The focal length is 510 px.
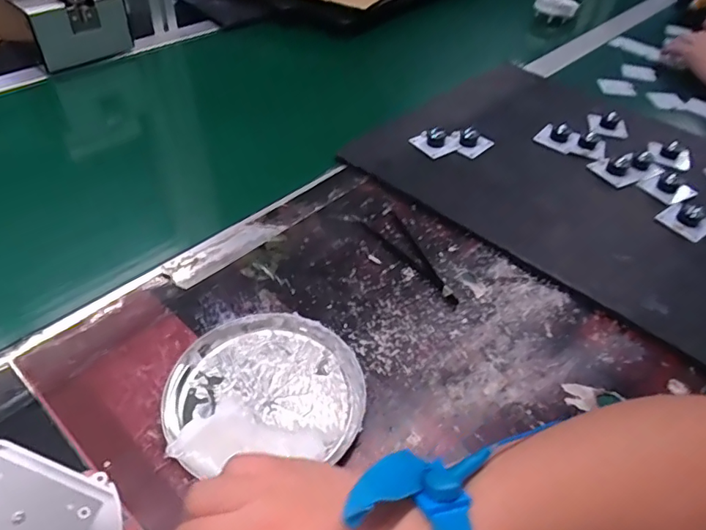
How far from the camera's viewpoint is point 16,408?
12.99 inches

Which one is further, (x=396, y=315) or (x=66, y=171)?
(x=66, y=171)

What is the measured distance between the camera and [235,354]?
370 mm

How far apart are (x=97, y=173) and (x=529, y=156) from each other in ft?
2.076

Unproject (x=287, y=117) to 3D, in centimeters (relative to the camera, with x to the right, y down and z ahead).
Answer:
(-12.3, -27.7, 96.1)

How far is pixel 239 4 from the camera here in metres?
0.833

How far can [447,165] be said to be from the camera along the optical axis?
535 mm

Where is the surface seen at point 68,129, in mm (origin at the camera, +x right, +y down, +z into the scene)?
(-401, -190, 721)

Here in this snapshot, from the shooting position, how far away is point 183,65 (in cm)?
84.5

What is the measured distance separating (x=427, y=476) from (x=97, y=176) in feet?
2.456

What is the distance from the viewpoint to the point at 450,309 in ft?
1.351

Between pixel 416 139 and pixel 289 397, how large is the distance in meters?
0.346

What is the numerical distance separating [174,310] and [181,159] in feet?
2.049

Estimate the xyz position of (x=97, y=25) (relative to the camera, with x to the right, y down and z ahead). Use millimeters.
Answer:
(-337, -316, 674)

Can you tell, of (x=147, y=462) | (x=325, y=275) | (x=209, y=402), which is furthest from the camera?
(x=325, y=275)

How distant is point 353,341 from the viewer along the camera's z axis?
38.5 cm

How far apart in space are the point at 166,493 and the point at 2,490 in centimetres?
14.8

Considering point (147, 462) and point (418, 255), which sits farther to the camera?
point (418, 255)

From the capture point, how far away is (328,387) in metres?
0.356

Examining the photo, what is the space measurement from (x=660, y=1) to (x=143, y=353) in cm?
118.3

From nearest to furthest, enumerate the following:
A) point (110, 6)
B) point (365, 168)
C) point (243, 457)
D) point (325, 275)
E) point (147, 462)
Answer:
1. point (243, 457)
2. point (147, 462)
3. point (325, 275)
4. point (365, 168)
5. point (110, 6)

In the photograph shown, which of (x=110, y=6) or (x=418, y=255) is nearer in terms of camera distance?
(x=418, y=255)

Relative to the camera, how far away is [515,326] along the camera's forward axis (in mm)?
401
